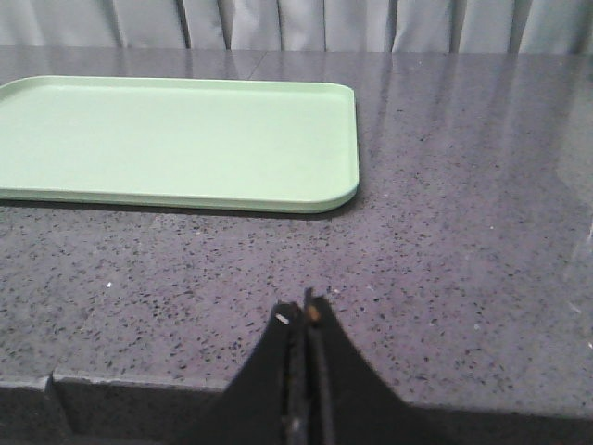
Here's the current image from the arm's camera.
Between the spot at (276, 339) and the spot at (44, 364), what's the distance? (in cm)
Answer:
Around 14.6 cm, point to point.
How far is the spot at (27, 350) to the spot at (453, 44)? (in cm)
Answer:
roughly 69.2 cm
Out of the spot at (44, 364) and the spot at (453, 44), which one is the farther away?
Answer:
The spot at (453, 44).
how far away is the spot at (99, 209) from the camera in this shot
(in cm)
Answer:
29.9 cm from the camera.
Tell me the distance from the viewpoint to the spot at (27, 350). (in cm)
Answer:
About 19.8 cm.
